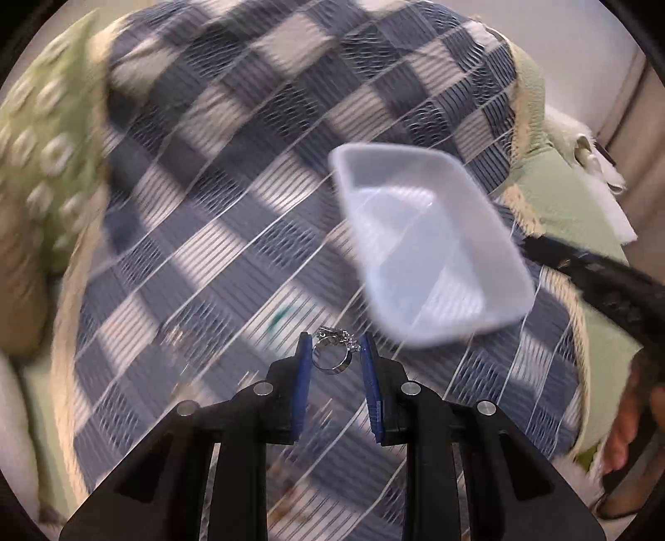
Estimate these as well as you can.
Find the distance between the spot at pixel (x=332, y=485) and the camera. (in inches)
7 in.
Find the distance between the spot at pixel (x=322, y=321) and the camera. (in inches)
11 in.
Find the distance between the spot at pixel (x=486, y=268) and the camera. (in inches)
12 in.
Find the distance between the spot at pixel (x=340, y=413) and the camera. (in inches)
9 in.
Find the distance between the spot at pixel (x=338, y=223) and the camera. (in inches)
13 in.
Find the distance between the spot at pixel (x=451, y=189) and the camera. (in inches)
14 in.
